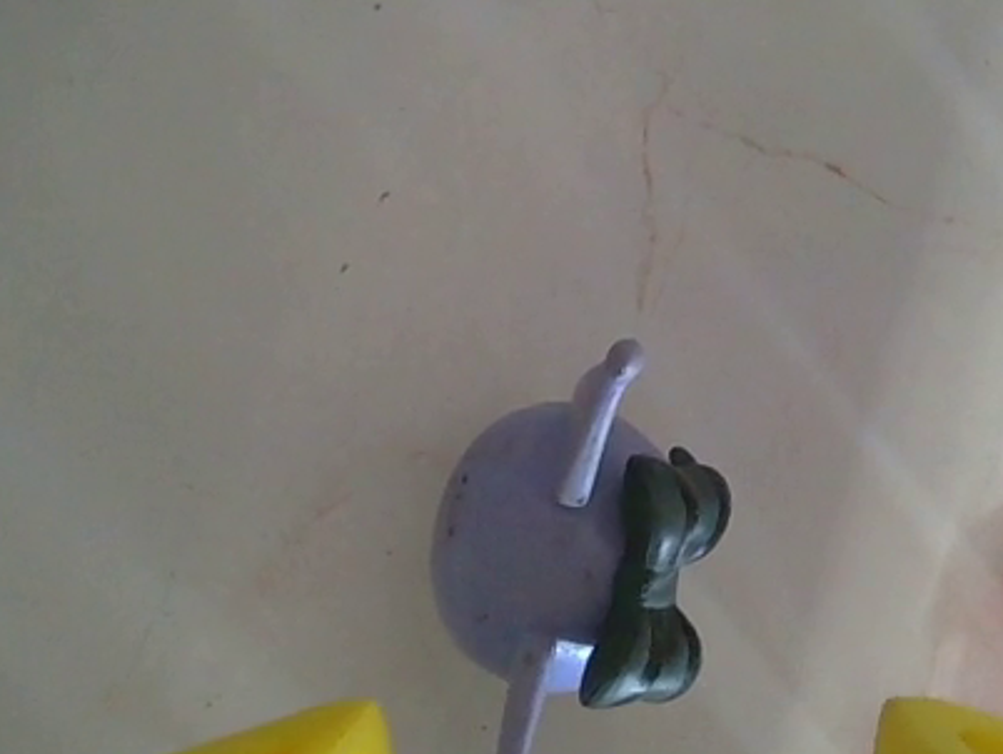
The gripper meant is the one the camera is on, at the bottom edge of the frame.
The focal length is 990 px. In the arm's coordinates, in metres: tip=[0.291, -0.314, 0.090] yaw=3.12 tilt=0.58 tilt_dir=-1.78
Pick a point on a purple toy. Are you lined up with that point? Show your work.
Purple toy: pixel (567, 577)
Where the gripper would land: (614, 711)
Gap right in the image: about -0.004 m
Gap up in the image: about 0.015 m
Image right, in the arm's axes = (cos(yaw), sin(yaw)) = (cos(3.12), sin(3.12)) = (-1.000, 0.022)
Image up, in the arm's axes = (-sin(yaw), cos(yaw)) = (-0.022, -1.000)
Move = gap right * image right + gap up * image up = -0.004 * (-1.000, 0.022) + 0.015 * (-0.022, -1.000) = (0.004, -0.015) m
New position = tip + move = (0.291, -0.314) + (0.004, -0.015) = (0.295, -0.329) m
Length of the move = sqrt(0.004^2 + (-0.015)^2) = 0.016 m
Lined up (within 0.02 m)? 0.016 < 0.02, so yes
